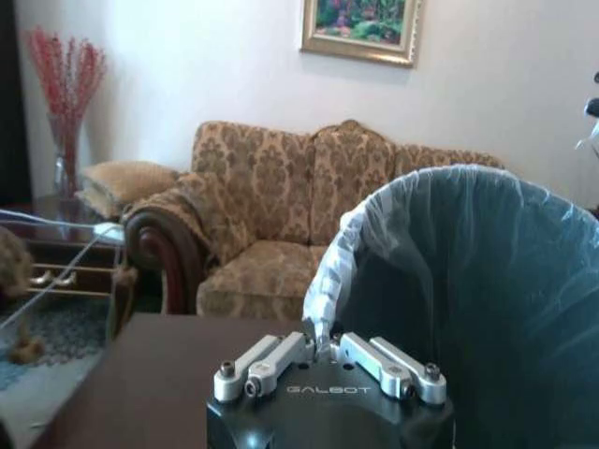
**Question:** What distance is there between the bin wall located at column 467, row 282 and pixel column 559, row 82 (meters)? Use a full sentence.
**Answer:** The straight-line distance between the bin wall located at column 467, row 282 and pixel column 559, row 82 is 2.85 m.

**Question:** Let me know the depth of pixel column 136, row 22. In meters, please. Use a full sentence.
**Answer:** The distance from the camera to pixel column 136, row 22 is 2.01 m.

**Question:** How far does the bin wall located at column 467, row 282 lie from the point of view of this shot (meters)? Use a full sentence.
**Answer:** The bin wall located at column 467, row 282 lies at roughly 0.27 m from the camera.

